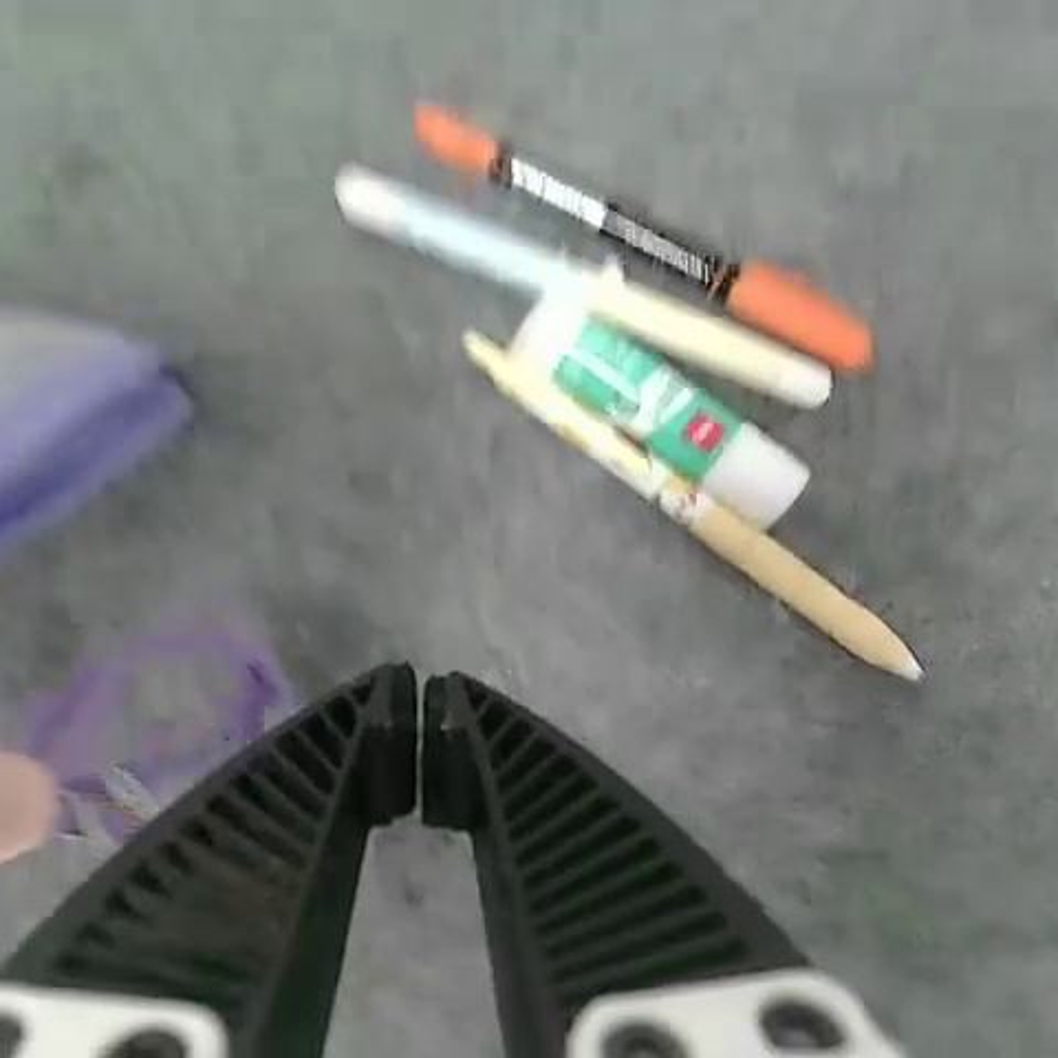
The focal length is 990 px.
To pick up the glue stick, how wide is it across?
1.9 cm

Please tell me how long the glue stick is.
8.3 cm

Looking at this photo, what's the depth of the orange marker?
26.1 cm

